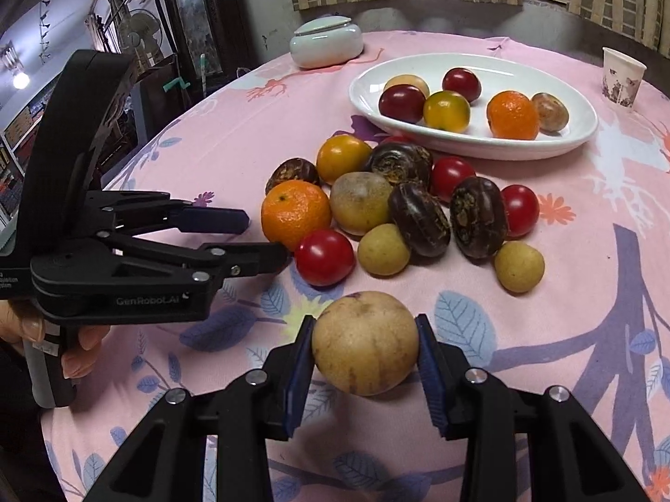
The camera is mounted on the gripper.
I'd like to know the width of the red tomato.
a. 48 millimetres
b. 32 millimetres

b.

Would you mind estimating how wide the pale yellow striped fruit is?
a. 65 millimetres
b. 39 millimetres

b.

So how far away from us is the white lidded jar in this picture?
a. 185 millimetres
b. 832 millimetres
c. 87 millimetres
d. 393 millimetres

d.

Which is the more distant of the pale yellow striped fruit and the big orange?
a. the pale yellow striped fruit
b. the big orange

b.

